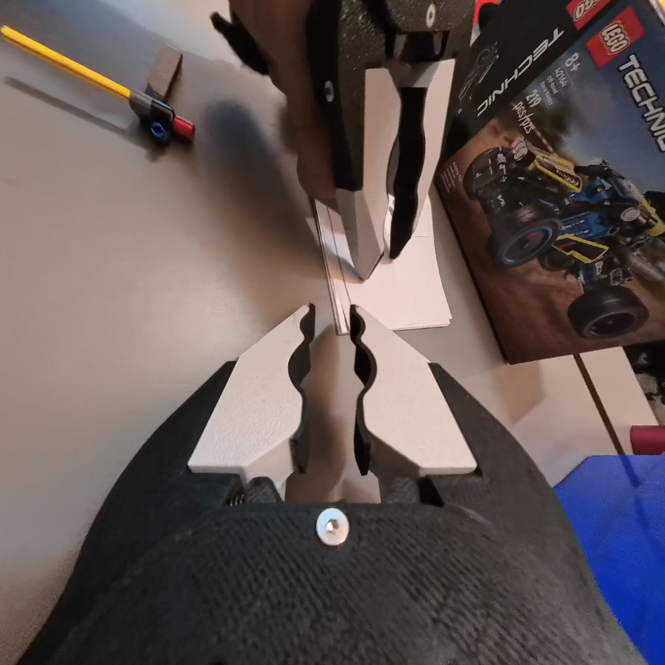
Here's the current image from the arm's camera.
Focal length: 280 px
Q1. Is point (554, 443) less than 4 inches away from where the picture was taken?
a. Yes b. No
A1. b. No

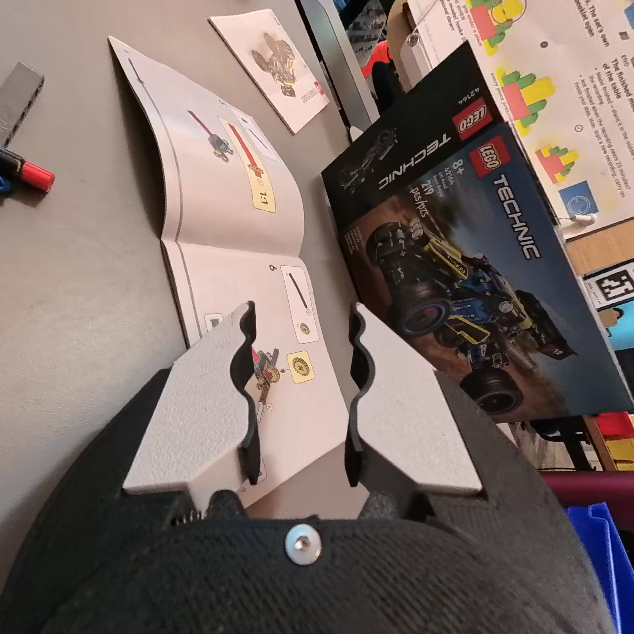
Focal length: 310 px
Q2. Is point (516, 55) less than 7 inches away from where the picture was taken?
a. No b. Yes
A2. a. No

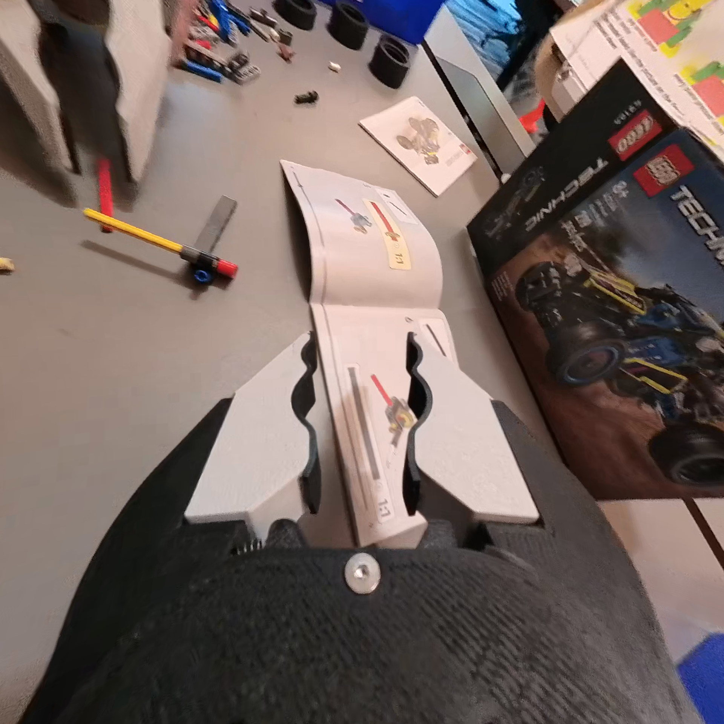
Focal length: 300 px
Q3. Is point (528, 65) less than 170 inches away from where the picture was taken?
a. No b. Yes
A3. b. Yes

